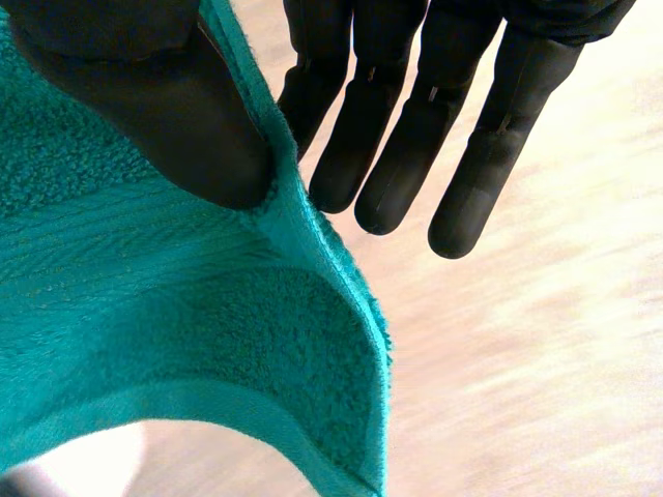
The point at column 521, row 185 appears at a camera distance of thirty-nine centimetres.
